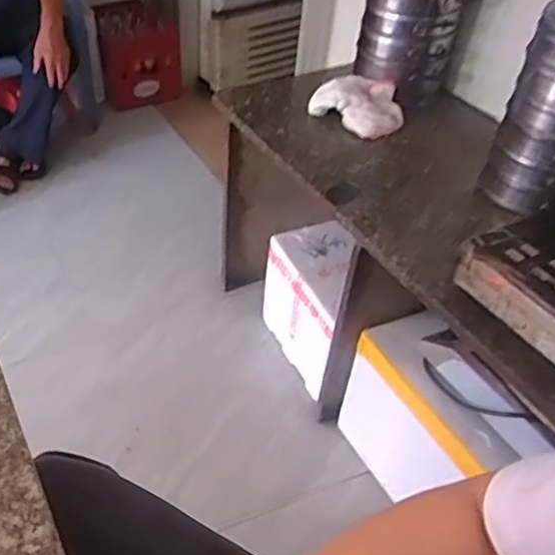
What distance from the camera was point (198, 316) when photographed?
1510 mm

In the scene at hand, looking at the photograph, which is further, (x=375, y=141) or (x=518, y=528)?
(x=375, y=141)

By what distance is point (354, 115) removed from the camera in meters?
1.247

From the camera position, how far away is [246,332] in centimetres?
148.6

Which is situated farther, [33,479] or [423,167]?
[423,167]

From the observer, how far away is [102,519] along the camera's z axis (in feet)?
1.545

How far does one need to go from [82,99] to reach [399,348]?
171.6cm

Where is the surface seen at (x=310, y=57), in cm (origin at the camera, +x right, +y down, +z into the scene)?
(7.3, -60.6, 188.0)

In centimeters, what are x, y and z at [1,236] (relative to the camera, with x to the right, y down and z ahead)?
(-78.4, -11.8, 166.3)

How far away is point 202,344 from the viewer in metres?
1.450

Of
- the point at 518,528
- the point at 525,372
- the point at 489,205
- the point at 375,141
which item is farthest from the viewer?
the point at 375,141

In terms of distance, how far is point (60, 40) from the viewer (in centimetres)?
180.3

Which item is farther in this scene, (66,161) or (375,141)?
(66,161)

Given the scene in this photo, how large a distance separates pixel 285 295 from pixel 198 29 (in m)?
1.279

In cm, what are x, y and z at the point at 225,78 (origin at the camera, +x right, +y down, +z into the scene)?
(-21.0, -72.4, 240.6)

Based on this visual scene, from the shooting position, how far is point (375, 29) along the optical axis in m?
1.289

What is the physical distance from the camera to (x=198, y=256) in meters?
1.680

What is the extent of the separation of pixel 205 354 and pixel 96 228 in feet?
1.794

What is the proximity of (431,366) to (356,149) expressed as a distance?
1.392 feet

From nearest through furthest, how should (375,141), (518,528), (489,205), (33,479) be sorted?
(518,528) → (33,479) → (489,205) → (375,141)

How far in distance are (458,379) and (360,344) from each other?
0.189m

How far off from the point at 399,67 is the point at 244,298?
1.972 feet

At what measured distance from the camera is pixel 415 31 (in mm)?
1256
